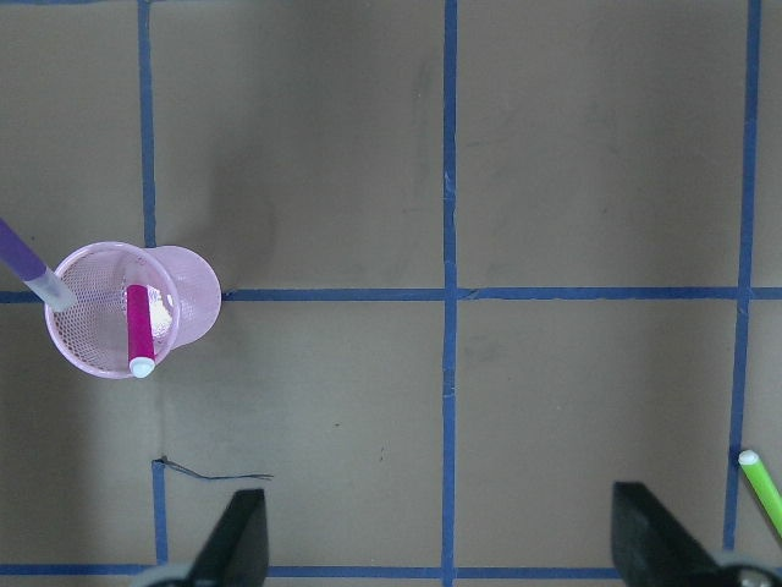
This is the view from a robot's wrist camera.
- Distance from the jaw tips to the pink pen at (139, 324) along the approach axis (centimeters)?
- About 22.9 cm.
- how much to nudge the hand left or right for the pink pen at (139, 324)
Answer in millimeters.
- 185 mm to the left, roughly.
